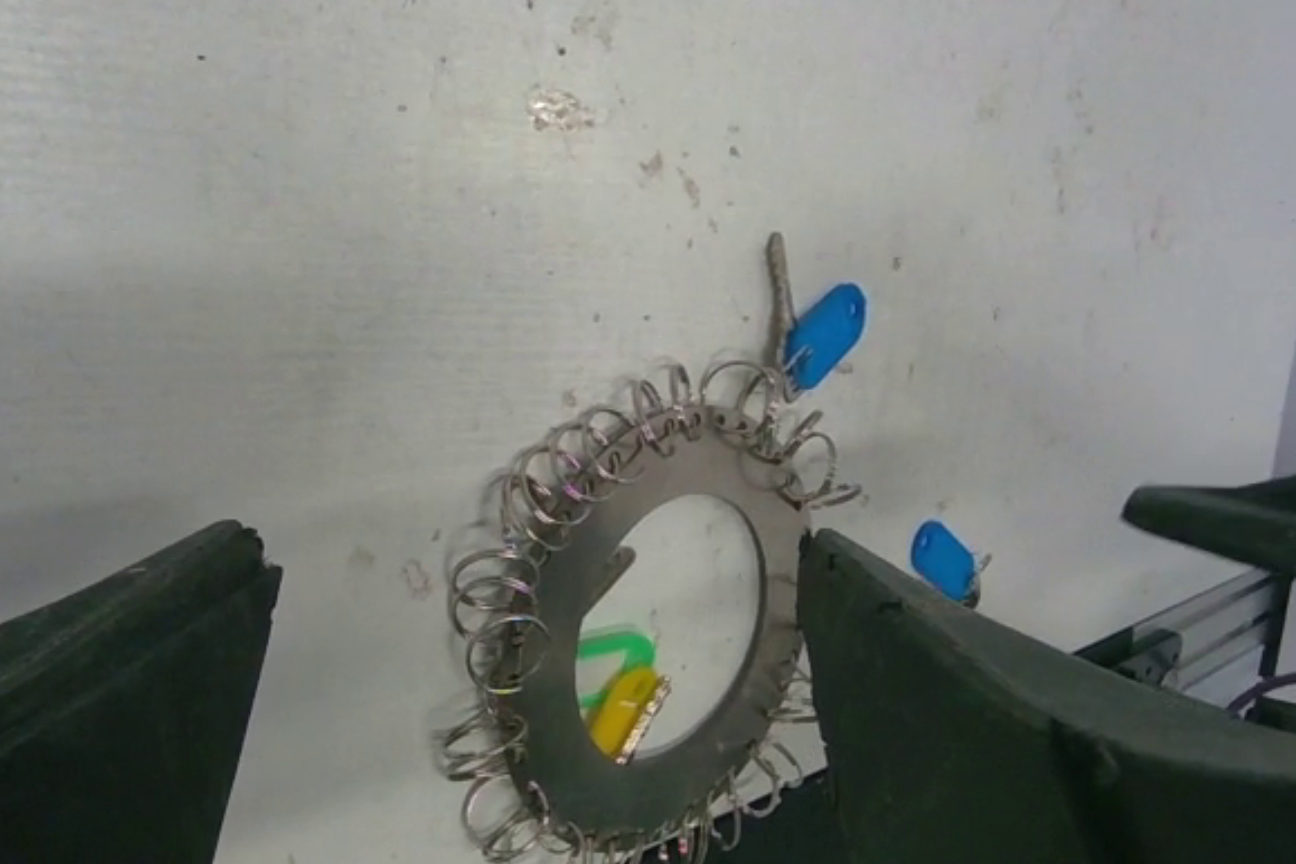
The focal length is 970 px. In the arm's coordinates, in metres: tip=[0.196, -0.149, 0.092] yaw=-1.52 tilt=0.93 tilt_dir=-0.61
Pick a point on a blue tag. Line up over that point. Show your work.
Blue tag: pixel (827, 332)
Spot straight below the gripper: (292, 448)
Gap right in the picture ≈ 0.180 m
Gap up in the picture ≈ 0.016 m
Picture right, in the arm's axes = (cos(yaw), sin(yaw)) = (cos(-1.52), sin(-1.52)) = (0.051, -0.999)
Picture up, in the arm's axes = (-sin(yaw), cos(yaw)) = (0.999, 0.051)
Move = gap right × picture right + gap up × picture up = 0.180 × (0.051, -0.999) + 0.016 × (0.999, 0.051) = (0.025, -0.179) m
New position = tip + move = (0.196, -0.149) + (0.025, -0.179) = (0.221, -0.328) m
Length of the move = √(0.025² + (-0.179)²) = 0.181 m
Lined up before moving (within 0.02 m)? 0.181 ≥ 0.02, so no
